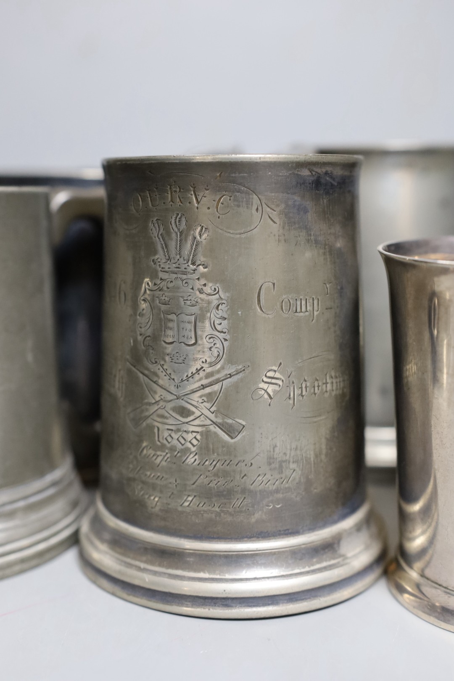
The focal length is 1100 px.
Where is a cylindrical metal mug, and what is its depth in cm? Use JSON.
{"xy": [233, 387], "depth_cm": 29.3}
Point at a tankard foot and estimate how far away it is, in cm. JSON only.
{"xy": [233, 566], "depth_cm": 29.8}
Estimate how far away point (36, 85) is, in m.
0.422
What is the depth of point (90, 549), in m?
0.321
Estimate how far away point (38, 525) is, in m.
0.329
